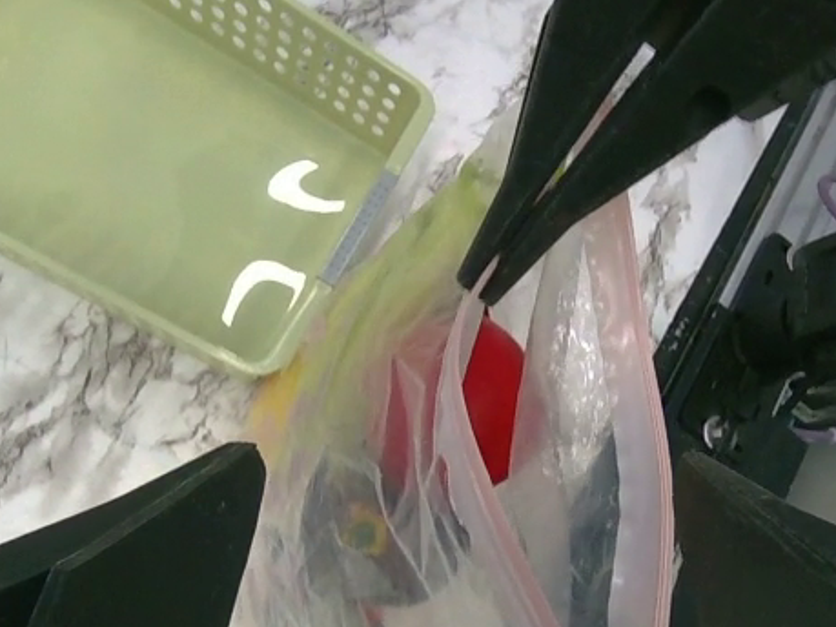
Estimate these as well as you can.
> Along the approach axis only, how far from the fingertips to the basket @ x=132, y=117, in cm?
33.7 cm
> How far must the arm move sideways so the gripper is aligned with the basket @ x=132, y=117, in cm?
22.3 cm to the left
